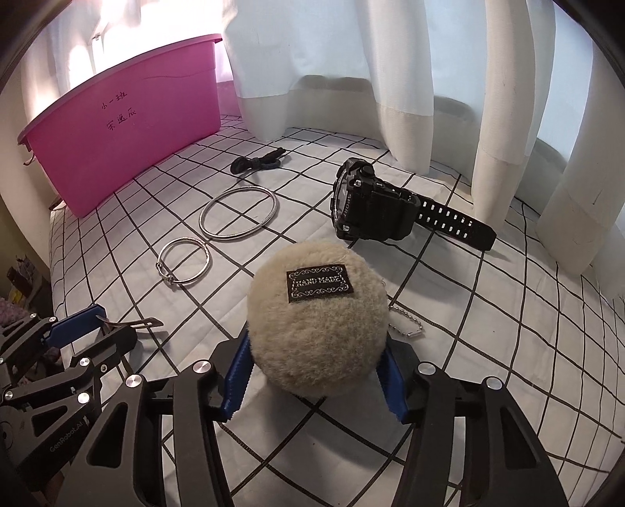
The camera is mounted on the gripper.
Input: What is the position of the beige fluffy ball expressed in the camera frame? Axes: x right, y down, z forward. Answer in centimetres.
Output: (0.0, 1.7, 8.7)
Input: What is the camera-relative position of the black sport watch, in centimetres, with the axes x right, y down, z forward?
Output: (3.1, -3.6, 13.5)
